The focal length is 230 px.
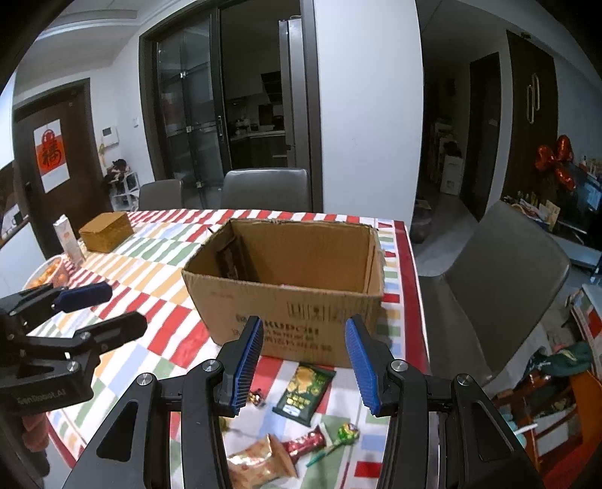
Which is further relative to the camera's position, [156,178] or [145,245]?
[156,178]

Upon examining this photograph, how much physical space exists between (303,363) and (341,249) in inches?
6.96

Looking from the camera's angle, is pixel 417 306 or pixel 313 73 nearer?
pixel 417 306

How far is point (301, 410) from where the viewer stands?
239mm

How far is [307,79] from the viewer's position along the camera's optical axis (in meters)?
1.036

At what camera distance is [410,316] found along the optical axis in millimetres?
361

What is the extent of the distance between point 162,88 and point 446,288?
2403mm

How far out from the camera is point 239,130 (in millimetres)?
3336

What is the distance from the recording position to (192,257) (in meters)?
0.271

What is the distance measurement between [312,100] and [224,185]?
758 mm

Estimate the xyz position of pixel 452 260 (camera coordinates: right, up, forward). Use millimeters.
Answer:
(1221, -12, 1641)

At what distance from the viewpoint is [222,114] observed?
1361 mm

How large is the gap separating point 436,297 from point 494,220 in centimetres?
32.9

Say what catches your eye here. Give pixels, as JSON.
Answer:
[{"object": "door poster", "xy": [49, 156]}]

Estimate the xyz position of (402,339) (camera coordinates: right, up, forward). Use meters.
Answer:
(0.153, -0.126, 0.326)

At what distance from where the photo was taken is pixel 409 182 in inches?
49.32

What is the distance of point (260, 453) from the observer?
0.573 feet

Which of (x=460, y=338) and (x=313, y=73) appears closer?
(x=460, y=338)
